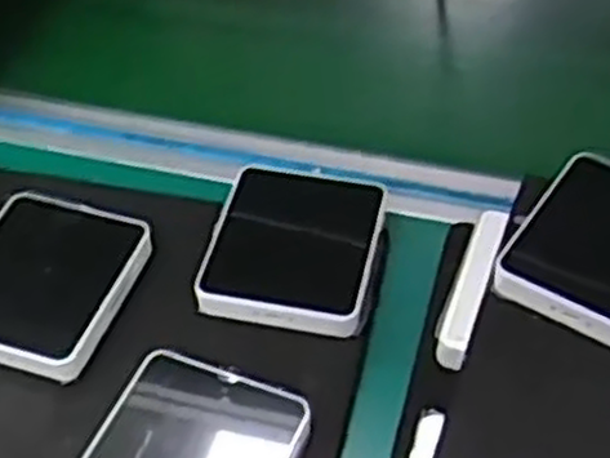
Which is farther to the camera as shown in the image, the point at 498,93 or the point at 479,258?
the point at 498,93

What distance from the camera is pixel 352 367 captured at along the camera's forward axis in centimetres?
48.9

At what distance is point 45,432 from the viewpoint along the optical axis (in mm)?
458

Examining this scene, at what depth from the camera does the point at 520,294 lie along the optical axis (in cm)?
46.6

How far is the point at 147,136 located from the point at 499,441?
30.5 cm

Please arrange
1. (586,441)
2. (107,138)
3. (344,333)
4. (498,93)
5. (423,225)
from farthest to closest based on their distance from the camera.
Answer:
(498,93) > (107,138) > (423,225) > (344,333) > (586,441)

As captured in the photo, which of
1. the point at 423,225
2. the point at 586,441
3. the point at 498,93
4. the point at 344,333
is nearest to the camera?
the point at 586,441

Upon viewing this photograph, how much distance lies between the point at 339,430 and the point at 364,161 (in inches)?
7.29

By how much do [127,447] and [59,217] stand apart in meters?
0.146

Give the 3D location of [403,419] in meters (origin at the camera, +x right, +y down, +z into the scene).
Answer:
(0.046, 0.089, 0.458)

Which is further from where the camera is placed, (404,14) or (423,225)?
(404,14)

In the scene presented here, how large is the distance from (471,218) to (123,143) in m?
0.220

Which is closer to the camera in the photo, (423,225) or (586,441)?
(586,441)

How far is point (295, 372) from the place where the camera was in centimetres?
48.1

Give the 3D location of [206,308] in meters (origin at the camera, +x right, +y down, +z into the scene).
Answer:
(-0.050, 0.041, 0.500)

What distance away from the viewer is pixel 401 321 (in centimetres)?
50.8

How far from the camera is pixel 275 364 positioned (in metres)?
0.484

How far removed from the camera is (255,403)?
45.0cm

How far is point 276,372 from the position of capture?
48.1 cm

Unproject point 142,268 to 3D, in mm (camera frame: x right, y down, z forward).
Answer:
(-86, 21, 521)

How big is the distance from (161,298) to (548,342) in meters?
0.195

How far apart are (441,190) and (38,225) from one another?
227 millimetres

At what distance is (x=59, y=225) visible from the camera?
1.725 feet
